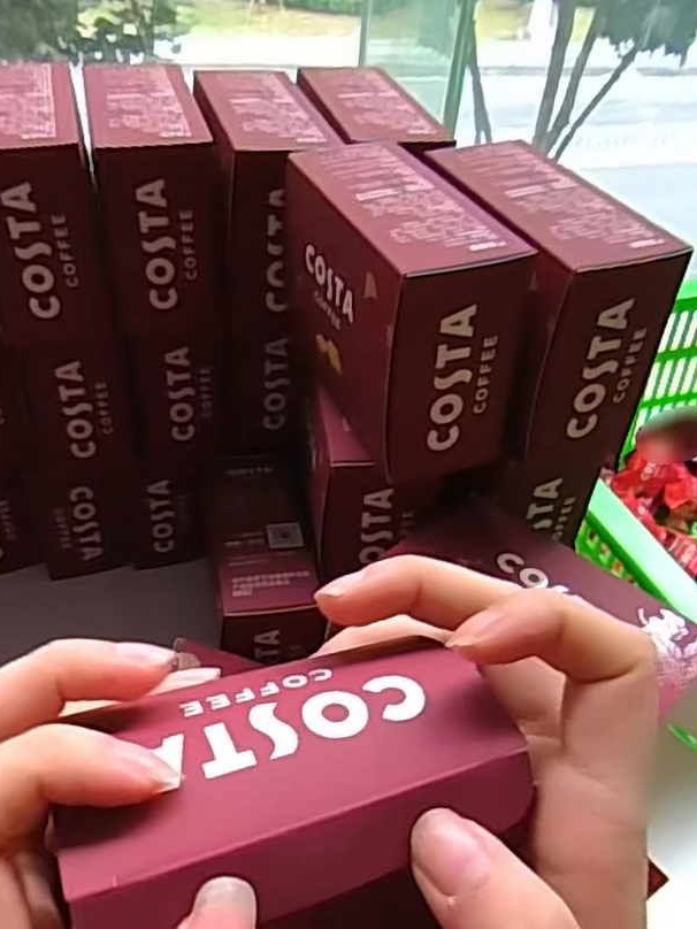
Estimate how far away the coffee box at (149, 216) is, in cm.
39.3
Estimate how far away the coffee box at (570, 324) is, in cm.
33.7
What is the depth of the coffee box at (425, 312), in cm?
32.2
